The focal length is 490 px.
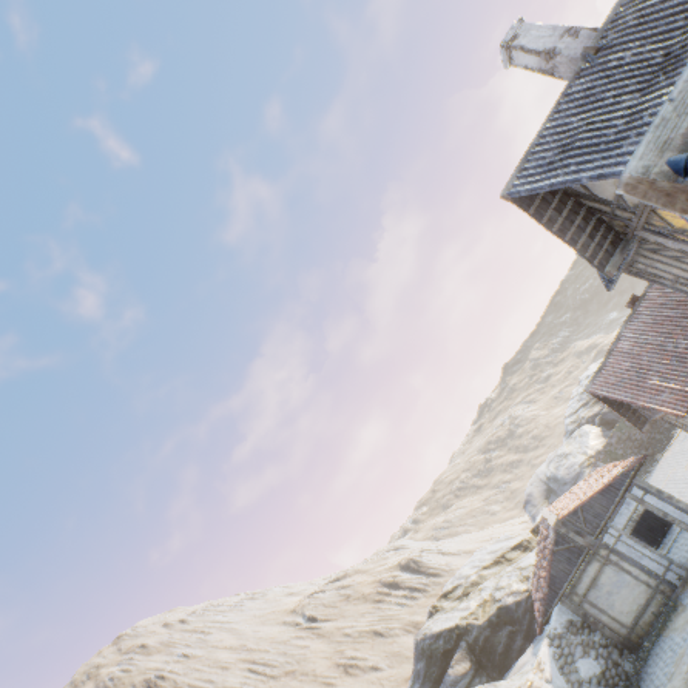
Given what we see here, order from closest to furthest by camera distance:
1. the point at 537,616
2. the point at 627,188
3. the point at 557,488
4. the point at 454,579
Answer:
the point at 627,188
the point at 537,616
the point at 454,579
the point at 557,488

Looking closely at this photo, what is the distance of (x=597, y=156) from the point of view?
11.2m

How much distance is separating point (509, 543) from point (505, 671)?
386 inches

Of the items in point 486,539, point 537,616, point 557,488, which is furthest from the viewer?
point 486,539

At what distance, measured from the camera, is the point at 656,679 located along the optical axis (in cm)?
1686

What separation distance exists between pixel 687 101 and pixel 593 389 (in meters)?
22.3

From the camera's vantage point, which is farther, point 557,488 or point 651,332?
point 557,488

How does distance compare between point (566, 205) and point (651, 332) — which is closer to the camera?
point (566, 205)

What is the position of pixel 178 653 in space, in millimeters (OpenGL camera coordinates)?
(-23888, -44189, -67713)

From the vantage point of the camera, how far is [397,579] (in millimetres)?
62740

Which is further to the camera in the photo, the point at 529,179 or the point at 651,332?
the point at 651,332

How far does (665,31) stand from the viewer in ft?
38.7

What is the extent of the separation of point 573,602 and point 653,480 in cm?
1709

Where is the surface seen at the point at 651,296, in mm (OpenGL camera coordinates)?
(13095, 1989, -22566)

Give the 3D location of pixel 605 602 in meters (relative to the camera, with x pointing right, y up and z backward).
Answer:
(9.93, -9.97, -19.75)

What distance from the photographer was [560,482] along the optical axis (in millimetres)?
41232

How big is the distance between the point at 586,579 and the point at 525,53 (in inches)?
741

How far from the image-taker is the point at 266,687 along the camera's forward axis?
5410 cm

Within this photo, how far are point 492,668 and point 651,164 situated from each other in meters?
34.5

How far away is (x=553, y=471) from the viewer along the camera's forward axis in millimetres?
42975

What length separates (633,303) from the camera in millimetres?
23366

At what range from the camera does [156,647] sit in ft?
236

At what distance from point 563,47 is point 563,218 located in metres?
4.65
